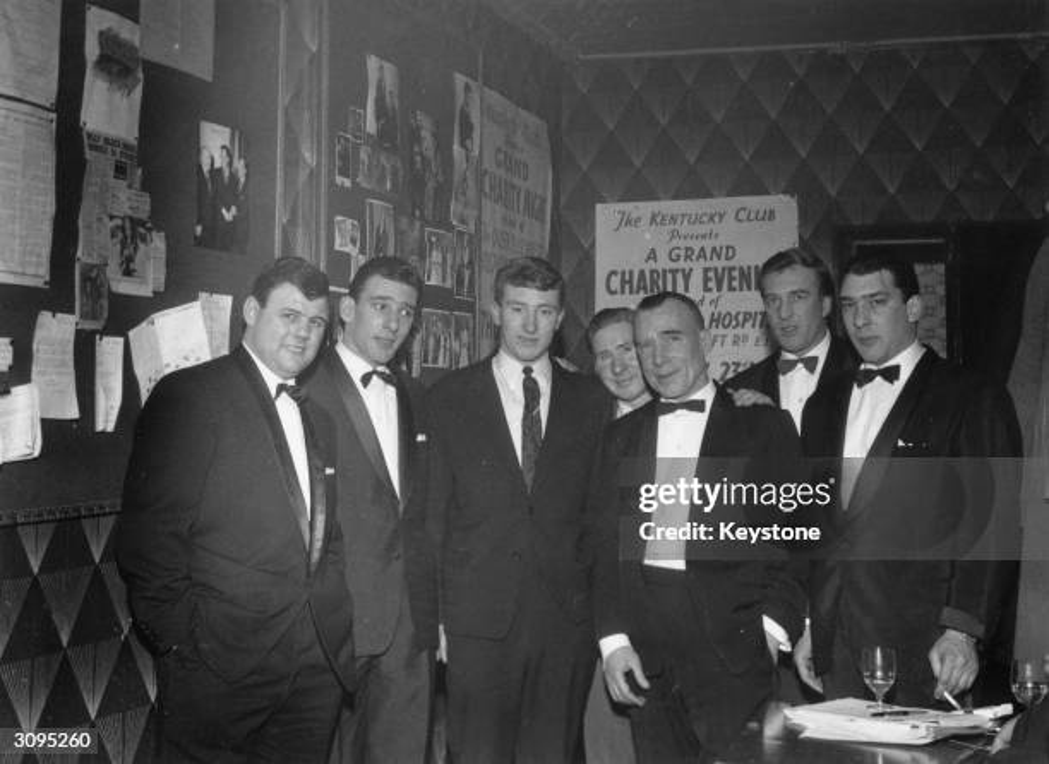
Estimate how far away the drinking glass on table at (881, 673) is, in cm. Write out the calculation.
Opposite edges: (876, 645), (882, 709)
Actual span ≈ 11.7 cm
Span in pixels = √((882 − 876)² + (709 − 645)²) = 64 px
Focal length ≈ 1150 px
Depth = focal length × actual span ÷ span in pixels = 1150 × 11.7 ÷ 64 = 210.2 cm
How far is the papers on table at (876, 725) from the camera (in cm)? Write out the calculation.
Opposite edges: (783, 714), (992, 727)
Actual span ≈ 36.5 cm
Span in pixels = √((992 − 783)² + (727 − 714)²) = 209 px
Depth = focal length × actual span ÷ span in pixels = 1150 × 36.5 ÷ 209 = 200.8 cm
